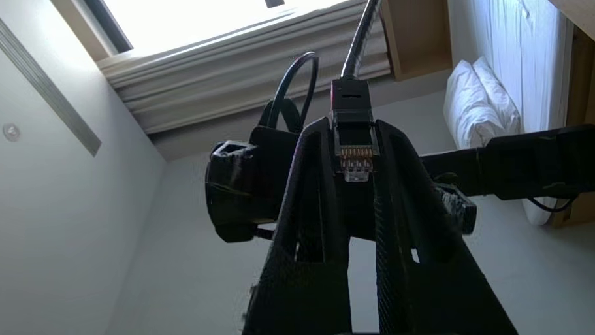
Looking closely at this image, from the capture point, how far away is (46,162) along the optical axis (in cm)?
230.7

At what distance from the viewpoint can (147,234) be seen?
2950mm

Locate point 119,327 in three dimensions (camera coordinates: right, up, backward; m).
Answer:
(-1.003, -0.900, -2.468)

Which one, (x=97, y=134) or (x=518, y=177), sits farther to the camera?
(x=97, y=134)

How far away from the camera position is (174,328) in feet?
7.735

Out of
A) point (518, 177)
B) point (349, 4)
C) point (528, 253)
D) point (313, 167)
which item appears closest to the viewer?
point (313, 167)

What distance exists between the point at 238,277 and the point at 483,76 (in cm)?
176.3

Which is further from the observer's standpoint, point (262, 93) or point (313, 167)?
point (262, 93)

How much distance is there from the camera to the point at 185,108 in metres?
3.236

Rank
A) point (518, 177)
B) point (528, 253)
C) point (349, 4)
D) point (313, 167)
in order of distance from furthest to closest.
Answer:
1. point (349, 4)
2. point (528, 253)
3. point (518, 177)
4. point (313, 167)

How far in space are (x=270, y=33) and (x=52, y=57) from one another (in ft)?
4.338

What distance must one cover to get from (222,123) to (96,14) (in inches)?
45.08

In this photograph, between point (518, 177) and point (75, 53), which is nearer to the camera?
point (518, 177)

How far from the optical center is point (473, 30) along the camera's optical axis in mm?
2309

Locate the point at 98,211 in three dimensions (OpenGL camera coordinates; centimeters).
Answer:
(-120.1, -26.0, -262.0)

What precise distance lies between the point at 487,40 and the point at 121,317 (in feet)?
8.290

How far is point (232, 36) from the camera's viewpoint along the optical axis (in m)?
2.838

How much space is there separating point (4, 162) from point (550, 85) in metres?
2.403

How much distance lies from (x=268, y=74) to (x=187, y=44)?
59.2cm

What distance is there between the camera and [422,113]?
9.707 ft

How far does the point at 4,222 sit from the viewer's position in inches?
78.75

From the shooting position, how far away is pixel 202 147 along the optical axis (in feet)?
11.394

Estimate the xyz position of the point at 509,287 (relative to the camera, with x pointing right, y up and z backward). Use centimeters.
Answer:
(97.5, -55.3, -192.9)
